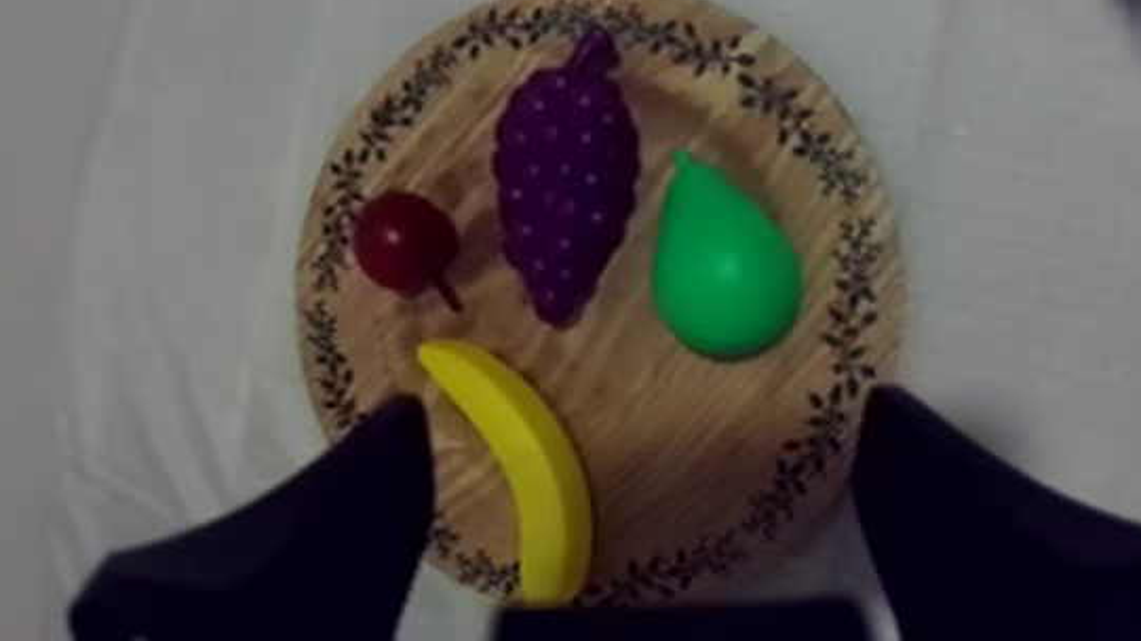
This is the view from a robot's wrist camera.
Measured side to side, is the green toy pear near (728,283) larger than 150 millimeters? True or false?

False.

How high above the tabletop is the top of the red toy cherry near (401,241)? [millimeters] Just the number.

45

